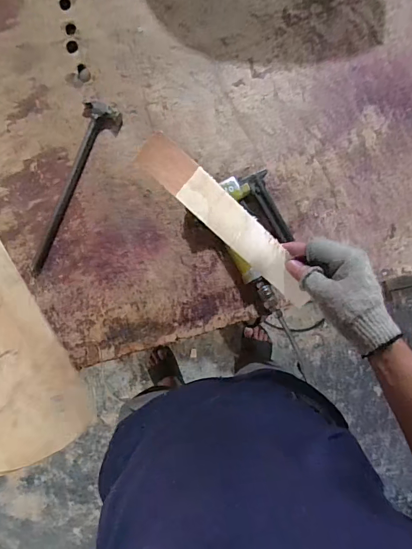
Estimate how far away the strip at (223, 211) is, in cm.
43.6
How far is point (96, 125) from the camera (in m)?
0.648
